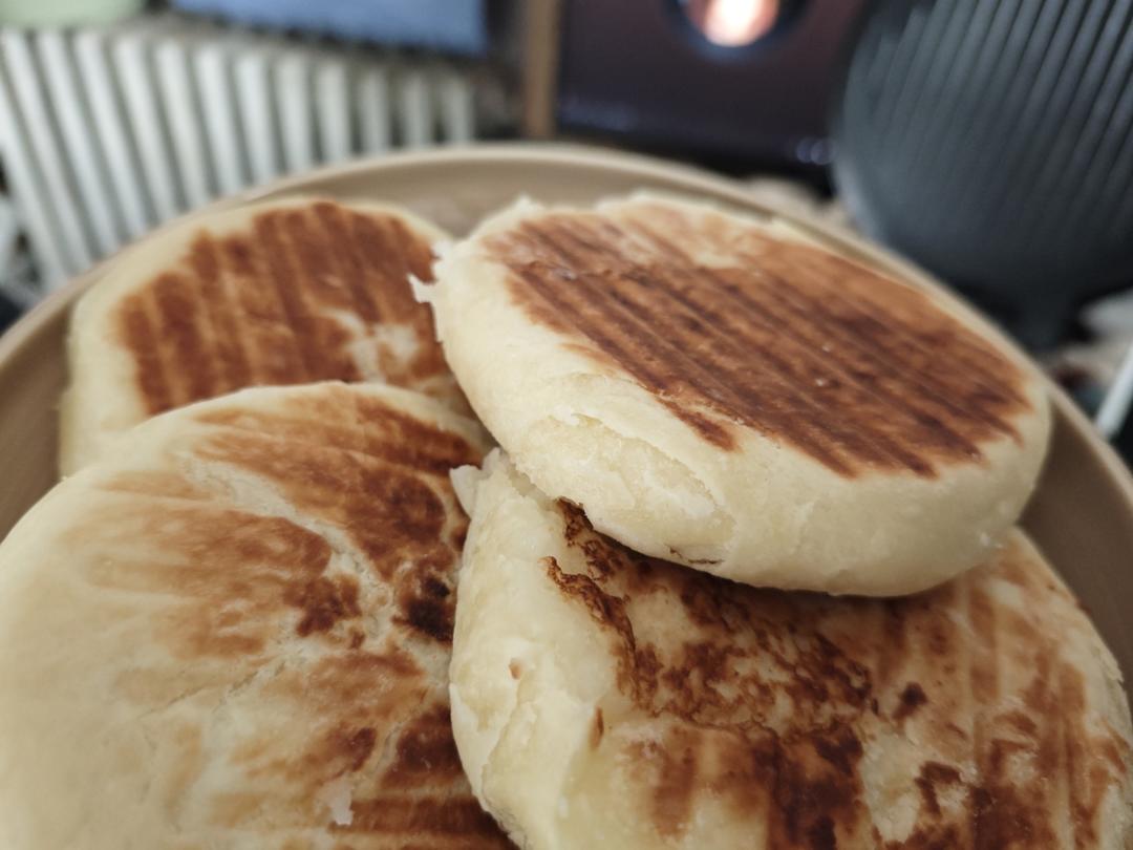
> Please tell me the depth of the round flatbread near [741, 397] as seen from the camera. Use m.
The round flatbread near [741, 397] is at a depth of 0.193 metres.
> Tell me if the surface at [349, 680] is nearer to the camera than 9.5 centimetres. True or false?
False
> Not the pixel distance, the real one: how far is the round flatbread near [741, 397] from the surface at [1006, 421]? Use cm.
The surface at [1006, 421] lies at a distance from the round flatbread near [741, 397] of about 4.8 centimetres.
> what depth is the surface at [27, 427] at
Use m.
The surface at [27, 427] has a depth from the camera of 0.208 metres.
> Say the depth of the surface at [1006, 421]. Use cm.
Seen from the camera, the surface at [1006, 421] lies at a depth of 20.8 centimetres.
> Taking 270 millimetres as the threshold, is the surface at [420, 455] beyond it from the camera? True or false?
False
